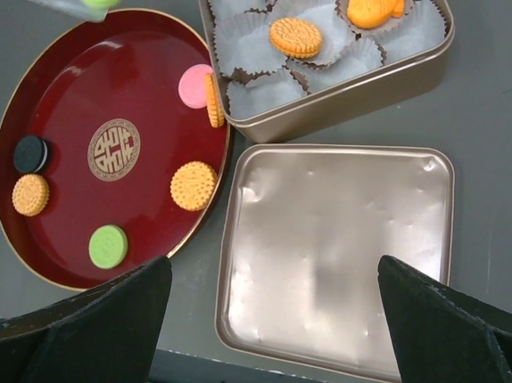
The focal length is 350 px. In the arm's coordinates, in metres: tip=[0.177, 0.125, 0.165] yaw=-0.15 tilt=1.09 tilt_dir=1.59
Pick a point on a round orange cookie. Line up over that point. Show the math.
Round orange cookie: pixel (297, 37)
Going straight down, the gripper lands at: (332, 274)
Error right in the image ≈ -0.022 m
Error up in the image ≈ 0.210 m
Image right, in the arm's axes = (cos(yaw), sin(yaw)) = (cos(-0.15), sin(-0.15)) = (0.989, -0.149)
Image up, in the arm's axes = (-sin(yaw), cos(yaw)) = (0.149, 0.989)
Move = error right · image right + error up · image up = -0.022 · (0.989, -0.149) + 0.210 · (0.149, 0.989) = (0.010, 0.211) m
Target = tip + move = (0.177, 0.125) + (0.010, 0.211) = (0.187, 0.336) m
Distance to move = √(0.010² + 0.211²) = 0.211 m
Lined up before the move (within 0.02 m)? 0.211 ≥ 0.02, so no
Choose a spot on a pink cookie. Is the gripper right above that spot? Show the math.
Pink cookie: pixel (190, 88)
Going straight down, the gripper lands at: (332, 274)
Error right in the image ≈ -0.139 m
Error up in the image ≈ 0.188 m
Image right, in the arm's axes = (cos(yaw), sin(yaw)) = (cos(-0.15), sin(-0.15)) = (0.989, -0.149)
Image up, in the arm's axes = (-sin(yaw), cos(yaw)) = (0.149, 0.989)
Move = error right · image right + error up · image up = -0.139 · (0.989, -0.149) + 0.188 · (0.149, 0.989) = (-0.109, 0.207) m
Target = tip + move = (0.177, 0.125) + (-0.109, 0.207) = (0.068, 0.332) m
Distance to move = √((-0.109)² + 0.207²) = 0.234 m
Lined up (within 0.02 m)? 0.234 ≥ 0.02, so no
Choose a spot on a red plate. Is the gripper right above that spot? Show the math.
Red plate: pixel (101, 86)
Going straight down, the gripper lands at: (332, 274)
Error right in the image ≈ -0.261 m
Error up in the image ≈ 0.214 m
Image right, in the arm's axes = (cos(yaw), sin(yaw)) = (cos(-0.15), sin(-0.15)) = (0.989, -0.149)
Image up, in the arm's axes = (-sin(yaw), cos(yaw)) = (0.149, 0.989)
Move = error right · image right + error up · image up = -0.261 · (0.989, -0.149) + 0.214 · (0.149, 0.989) = (-0.226, 0.251) m
Target = tip + move = (0.177, 0.125) + (-0.226, 0.251) = (-0.049, 0.376) m
Distance to move = √((-0.226)² + 0.251²) = 0.338 m
Lined up (within 0.02 m)? 0.338 ≥ 0.02, so no
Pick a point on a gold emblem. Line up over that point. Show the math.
Gold emblem: pixel (115, 142)
Going straight down, the gripper lands at: (332, 274)
Error right in the image ≈ -0.234 m
Error up in the image ≈ 0.144 m
Image right, in the arm's axes = (cos(yaw), sin(yaw)) = (cos(-0.15), sin(-0.15)) = (0.989, -0.149)
Image up, in the arm's axes = (-sin(yaw), cos(yaw)) = (0.149, 0.989)
Move = error right · image right + error up · image up = -0.234 · (0.989, -0.149) + 0.144 · (0.149, 0.989) = (-0.210, 0.177) m
Target = tip + move = (0.177, 0.125) + (-0.210, 0.177) = (-0.033, 0.302) m
Distance to move = √((-0.210)² + 0.177²) = 0.275 m
Lined up before the move (within 0.02 m)? 0.275 ≥ 0.02, so no
